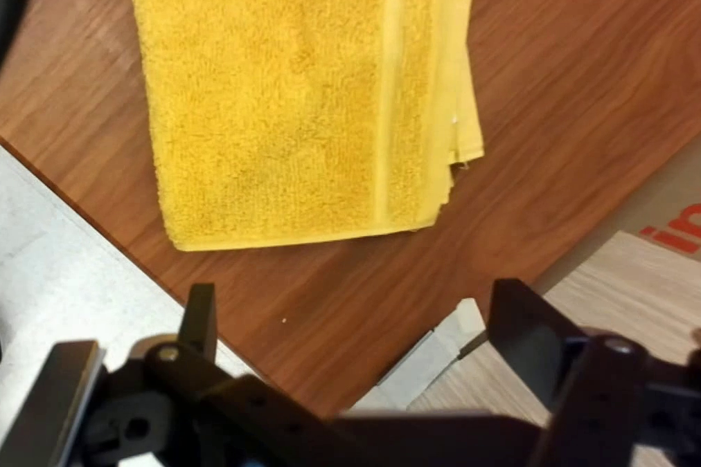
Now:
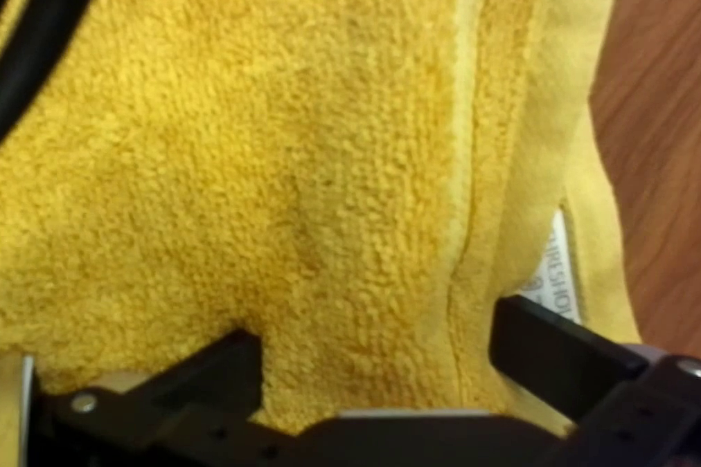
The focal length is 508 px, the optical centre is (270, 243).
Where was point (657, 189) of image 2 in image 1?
[636, 61]
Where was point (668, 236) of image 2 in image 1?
[639, 89]
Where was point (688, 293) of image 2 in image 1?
[645, 123]
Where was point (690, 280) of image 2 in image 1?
[648, 115]
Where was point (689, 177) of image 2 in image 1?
[660, 54]
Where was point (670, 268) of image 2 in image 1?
[636, 108]
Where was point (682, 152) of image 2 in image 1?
[658, 39]
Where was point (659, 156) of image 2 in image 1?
[642, 41]
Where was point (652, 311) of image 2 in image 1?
[619, 131]
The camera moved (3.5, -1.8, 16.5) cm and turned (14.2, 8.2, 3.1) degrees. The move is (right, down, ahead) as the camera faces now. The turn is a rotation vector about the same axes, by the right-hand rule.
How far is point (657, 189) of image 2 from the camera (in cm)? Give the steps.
In image 1: (636, 61)
Lens distortion: small
Corrected for the turn = (636, 61) rotated by (-14.2, -8.2, -3.1) degrees = (514, 188)
Shift in x = 514 − 657 = -143 px
Pixels from centre = 514 − 270 = 244 px
Depth = (focal length × move right − pixels from centre × move ahead) / shift = (508 × 3.5 − 244 × 16.5) / (-143) = (1778 − 4026) / (-143) = -2248 / (-143) = 15.7 cm
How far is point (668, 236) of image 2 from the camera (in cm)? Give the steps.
In image 1: (639, 89)
Lens distortion: small
Corrected for the turn = (639, 89) rotated by (-14.2, -8.2, -3.1) degrees = (521, 211)
Shift in x = 521 − 668 = -147 px
Pixels from centre = 521 − 270 = 251 px
Depth = (focal length × move right − pixels from centre × move ahead) / shift = (508 × 3.5 − 251 × 16.5) / (-147) = (1778 − 4141.5) / (-147) = -2363.5 / (-147) = 16.1 cm
